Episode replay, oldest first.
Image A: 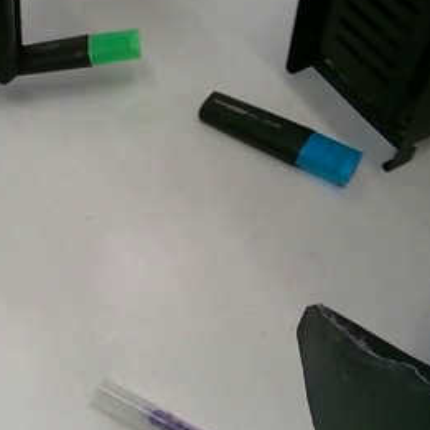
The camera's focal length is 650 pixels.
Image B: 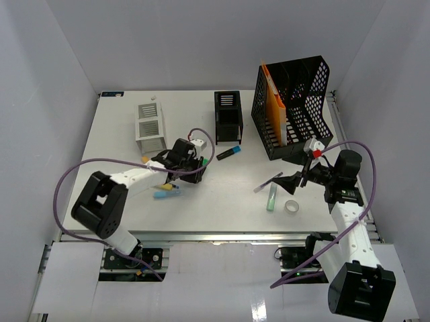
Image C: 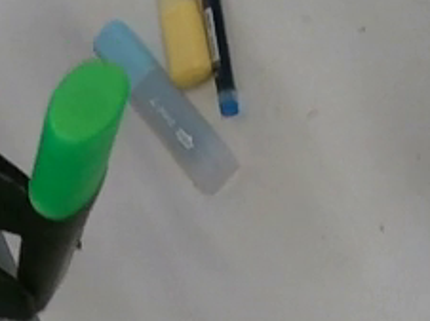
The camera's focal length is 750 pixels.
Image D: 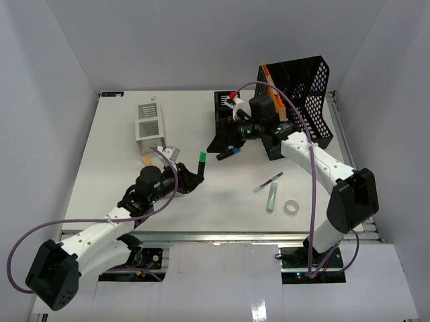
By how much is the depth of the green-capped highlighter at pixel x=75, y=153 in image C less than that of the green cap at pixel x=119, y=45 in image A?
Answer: 243 millimeters
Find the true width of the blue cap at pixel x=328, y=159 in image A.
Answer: 33 millimeters
